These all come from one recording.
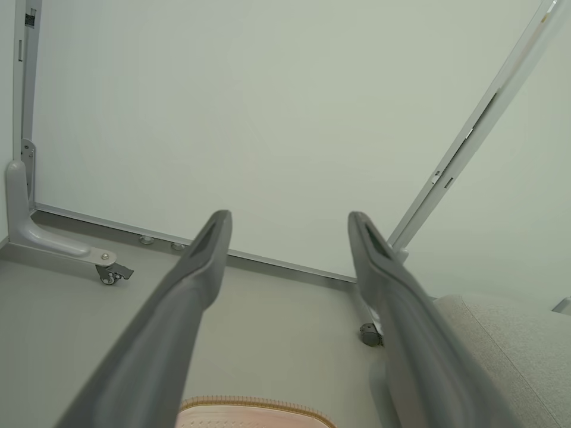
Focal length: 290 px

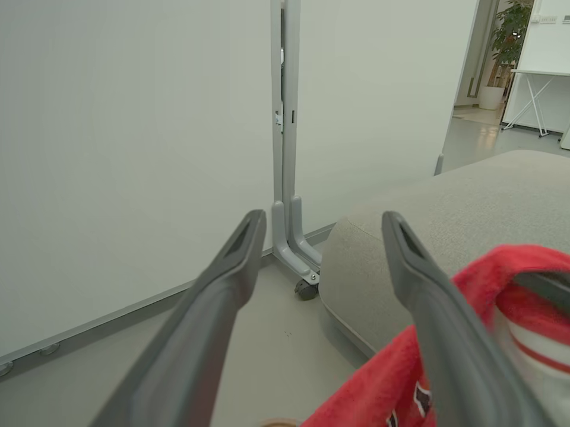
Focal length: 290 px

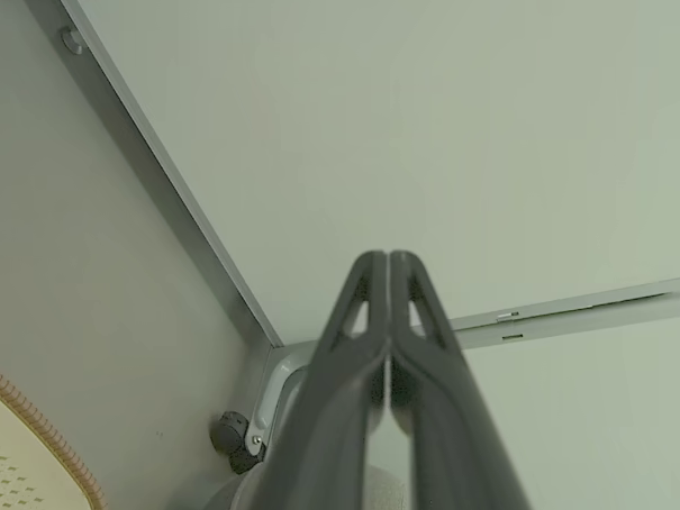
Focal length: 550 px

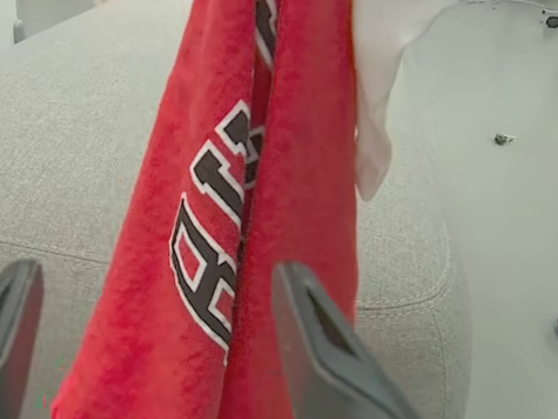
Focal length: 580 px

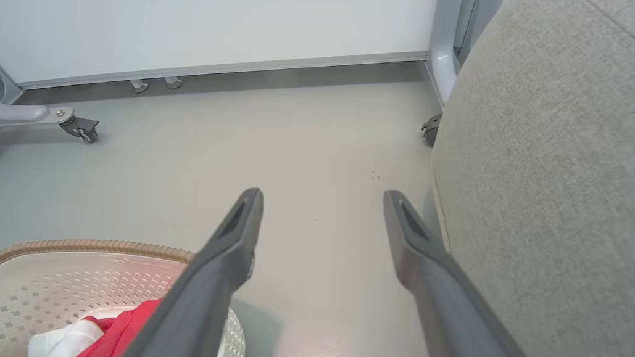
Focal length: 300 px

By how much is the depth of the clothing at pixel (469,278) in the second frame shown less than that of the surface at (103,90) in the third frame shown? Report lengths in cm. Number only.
69.0
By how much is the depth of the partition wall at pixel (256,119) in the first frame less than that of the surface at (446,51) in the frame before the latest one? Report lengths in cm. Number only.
170.7
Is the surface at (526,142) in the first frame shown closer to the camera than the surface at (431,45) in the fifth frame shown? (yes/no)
no
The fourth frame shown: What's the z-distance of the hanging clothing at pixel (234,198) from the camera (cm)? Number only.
17.7
